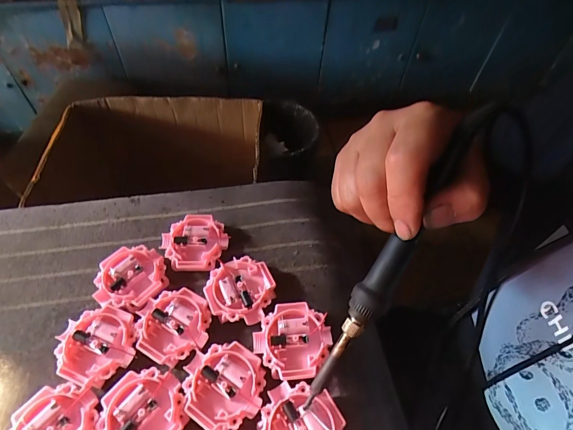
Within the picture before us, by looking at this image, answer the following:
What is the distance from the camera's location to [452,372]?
0.326 metres

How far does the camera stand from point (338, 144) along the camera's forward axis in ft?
4.307

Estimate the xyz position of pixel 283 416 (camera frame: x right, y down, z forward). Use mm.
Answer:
(-2, 128, 220)

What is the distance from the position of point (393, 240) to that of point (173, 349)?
0.167m

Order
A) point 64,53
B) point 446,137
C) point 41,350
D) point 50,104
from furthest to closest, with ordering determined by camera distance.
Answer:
point 64,53 > point 50,104 > point 41,350 > point 446,137

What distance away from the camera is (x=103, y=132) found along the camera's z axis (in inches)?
30.53

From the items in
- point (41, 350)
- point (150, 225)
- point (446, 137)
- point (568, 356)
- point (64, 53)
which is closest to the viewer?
point (446, 137)

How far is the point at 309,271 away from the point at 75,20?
1.075 meters

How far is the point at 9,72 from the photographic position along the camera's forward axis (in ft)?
3.527

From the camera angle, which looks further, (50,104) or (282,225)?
(50,104)

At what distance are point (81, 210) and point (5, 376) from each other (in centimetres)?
14.6

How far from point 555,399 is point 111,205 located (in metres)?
0.385

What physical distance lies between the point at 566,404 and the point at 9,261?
1.410ft

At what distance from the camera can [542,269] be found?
24.0cm

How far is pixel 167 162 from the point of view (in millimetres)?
885

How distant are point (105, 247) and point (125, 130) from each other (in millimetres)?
550

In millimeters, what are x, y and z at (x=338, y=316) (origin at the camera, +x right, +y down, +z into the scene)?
(41, 79, 270)

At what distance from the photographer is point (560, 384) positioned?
226mm

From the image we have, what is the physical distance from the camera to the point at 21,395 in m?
0.236

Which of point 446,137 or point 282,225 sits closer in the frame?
point 446,137

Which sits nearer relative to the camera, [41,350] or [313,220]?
[41,350]

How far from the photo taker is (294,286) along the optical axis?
0.936 feet

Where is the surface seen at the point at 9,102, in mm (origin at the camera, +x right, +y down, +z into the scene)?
(-916, -372, 1147)
